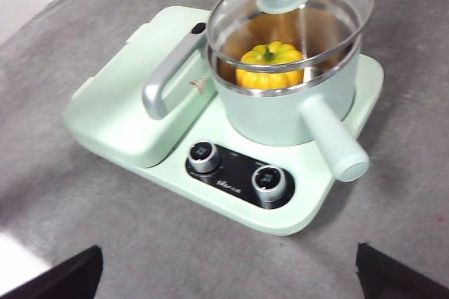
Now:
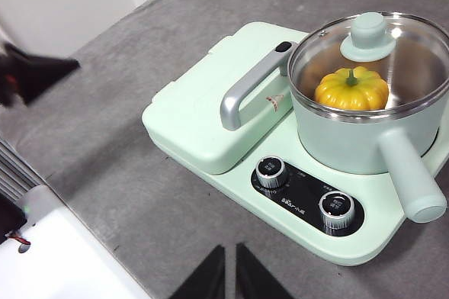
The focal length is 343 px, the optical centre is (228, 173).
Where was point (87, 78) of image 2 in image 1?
[1, 85]
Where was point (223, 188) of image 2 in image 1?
[159, 180]
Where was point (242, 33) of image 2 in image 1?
[158, 19]
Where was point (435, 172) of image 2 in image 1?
[356, 133]
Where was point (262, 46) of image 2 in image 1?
[179, 30]
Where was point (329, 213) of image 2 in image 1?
[263, 187]
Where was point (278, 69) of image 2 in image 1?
[197, 51]
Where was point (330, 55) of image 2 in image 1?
[244, 32]
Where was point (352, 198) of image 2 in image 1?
[282, 170]
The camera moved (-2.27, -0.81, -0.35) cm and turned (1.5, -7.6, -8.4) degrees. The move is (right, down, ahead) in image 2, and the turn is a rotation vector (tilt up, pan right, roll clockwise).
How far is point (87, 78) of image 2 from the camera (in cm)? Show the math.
In image 1: (1, 85)
Lens distortion: small
Without the rotation = (1, 85) rotated by (-1.5, 7.6, 8.4) degrees = (76, 74)
Shift in x = 76 - 87 = -11 px
Pixels from centre = 76 - 228 = -152 px
Depth = (focal length × move right - pixels from centre × move ahead) / shift = (343 × (-2.27) - (-152) × (-0.35)) / (-11) = (-778.61 - 53.2) / (-11) = -831.81 / (-11) = 75.6 cm
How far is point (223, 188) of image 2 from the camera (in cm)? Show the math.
In image 1: (159, 180)
Lens distortion: small
Without the rotation = (159, 180) rotated by (-1.5, 7.6, 8.4) degrees = (204, 182)
Shift in x = 204 - 223 = -19 px
Pixels from centre = 204 - 228 = -24 px
Depth = (focal length × move right - pixels from centre × move ahead) / shift = (343 × (-2.27) - (-24) × (-0.35)) / (-19) = (-778.61 - 8.4) / (-19) = -787.01 / (-19) = 41.4 cm
